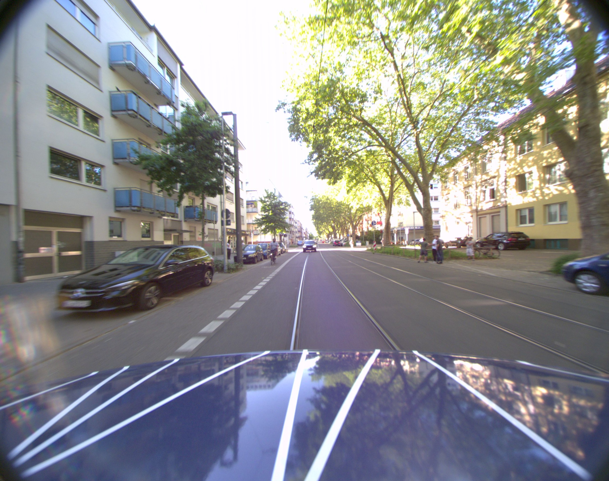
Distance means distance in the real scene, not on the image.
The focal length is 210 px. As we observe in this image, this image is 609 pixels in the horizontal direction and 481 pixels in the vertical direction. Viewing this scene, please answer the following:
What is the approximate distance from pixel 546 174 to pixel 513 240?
639cm

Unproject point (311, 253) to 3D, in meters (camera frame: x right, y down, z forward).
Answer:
(0.77, 1.31, 27.08)

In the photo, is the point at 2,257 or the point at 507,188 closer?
the point at 2,257

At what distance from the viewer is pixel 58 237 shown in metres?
10.0

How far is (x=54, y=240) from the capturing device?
985 cm

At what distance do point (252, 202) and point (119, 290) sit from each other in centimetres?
5151

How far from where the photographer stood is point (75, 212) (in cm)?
1032

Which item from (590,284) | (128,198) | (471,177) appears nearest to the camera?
(590,284)

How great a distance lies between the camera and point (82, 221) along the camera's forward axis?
11.0 metres

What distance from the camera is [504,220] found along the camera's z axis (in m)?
23.1

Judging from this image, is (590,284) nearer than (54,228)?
Yes

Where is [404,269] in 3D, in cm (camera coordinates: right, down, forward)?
(517, 142, 1122)

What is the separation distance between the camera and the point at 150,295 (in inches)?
207

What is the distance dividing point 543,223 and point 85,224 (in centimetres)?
3370

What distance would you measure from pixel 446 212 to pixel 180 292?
3796 centimetres

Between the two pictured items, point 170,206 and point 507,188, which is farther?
point 507,188

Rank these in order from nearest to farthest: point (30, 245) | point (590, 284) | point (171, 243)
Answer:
point (590, 284) < point (30, 245) < point (171, 243)

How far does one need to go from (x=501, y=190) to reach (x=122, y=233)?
34643 millimetres

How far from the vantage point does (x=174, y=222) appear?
17.6 meters

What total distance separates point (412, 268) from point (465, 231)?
23.9 metres

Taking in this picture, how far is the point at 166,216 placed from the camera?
48.4 ft

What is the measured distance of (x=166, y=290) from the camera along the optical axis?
18.8 ft

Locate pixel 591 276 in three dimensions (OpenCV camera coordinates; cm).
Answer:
(740, 86, 554)
